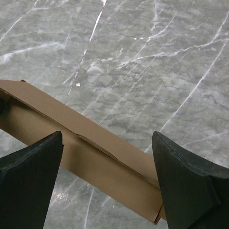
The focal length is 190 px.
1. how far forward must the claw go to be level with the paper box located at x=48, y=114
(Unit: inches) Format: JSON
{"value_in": 0.8}
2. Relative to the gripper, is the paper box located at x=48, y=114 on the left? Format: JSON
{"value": true}
